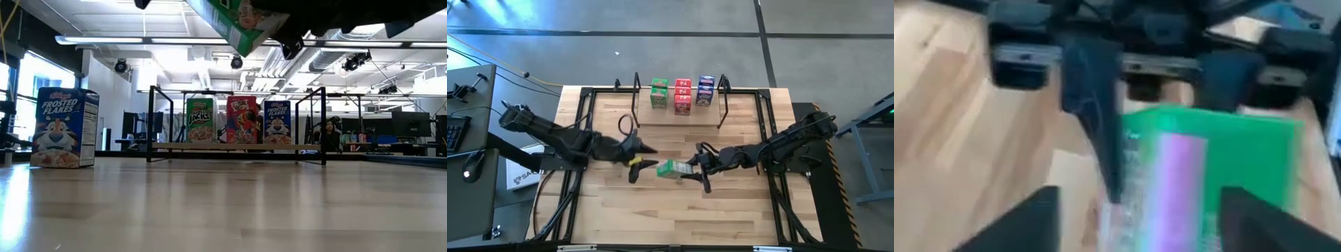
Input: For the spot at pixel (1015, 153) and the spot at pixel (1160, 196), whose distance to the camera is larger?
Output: the spot at pixel (1015, 153)
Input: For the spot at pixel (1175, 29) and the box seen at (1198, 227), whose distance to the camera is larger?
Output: the spot at pixel (1175, 29)
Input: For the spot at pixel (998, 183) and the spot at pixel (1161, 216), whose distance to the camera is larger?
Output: the spot at pixel (998, 183)
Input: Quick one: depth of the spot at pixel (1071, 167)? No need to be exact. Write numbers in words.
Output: forty-nine centimetres
